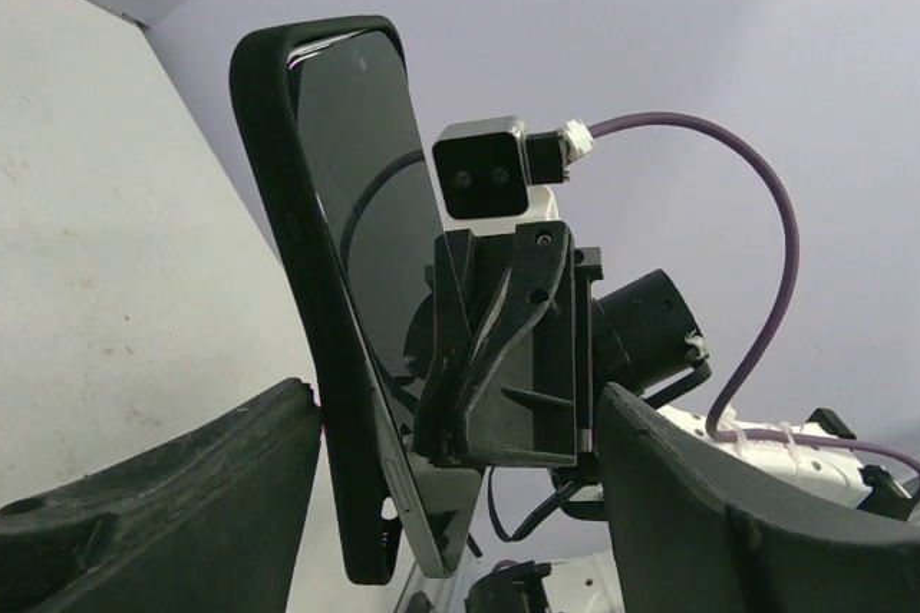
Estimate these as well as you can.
Prompt: remaining end effector advance to the black case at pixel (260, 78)?
Response: 0.022 m.

Prompt: Side offset from my fingertips to the phone?
Response: Left: 0.026 m.

Prompt: left/right distance from the fingertips to the black case
Response: Left: 0.034 m.

Prompt: By how much should the gripper move forward to bring its tips level with the phone?
Response: 0.030 m.

